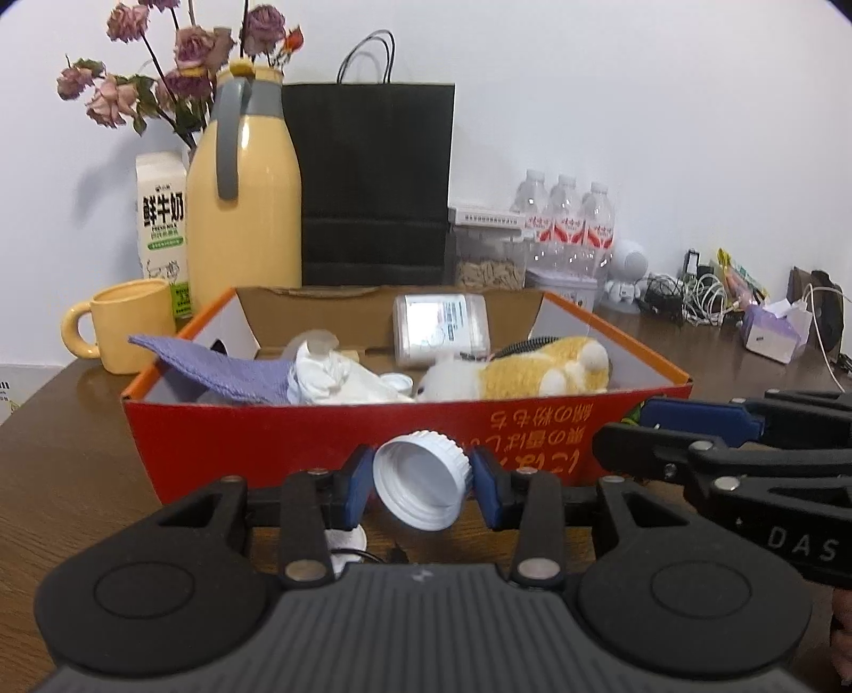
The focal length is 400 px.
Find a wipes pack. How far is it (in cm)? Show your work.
Pixel: (441, 330)
Edge pixels: (393, 332), (488, 322)
Apparent span = sqrt((488 - 393)**2 + (332 - 322)**2) = 96 px
Actual span ~ 8.8 cm
Depth = focal length * actual span / apparent span = 400 * 8.8 / 96 = 36.7 cm
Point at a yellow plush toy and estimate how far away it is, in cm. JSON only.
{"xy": [532, 368], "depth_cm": 21.4}
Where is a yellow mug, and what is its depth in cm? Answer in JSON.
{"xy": [127, 324], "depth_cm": 30.4}
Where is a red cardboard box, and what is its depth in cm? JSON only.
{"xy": [319, 443], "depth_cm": 17.5}
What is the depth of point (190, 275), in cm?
38.6
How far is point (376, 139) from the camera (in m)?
0.48
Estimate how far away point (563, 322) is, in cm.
37.7
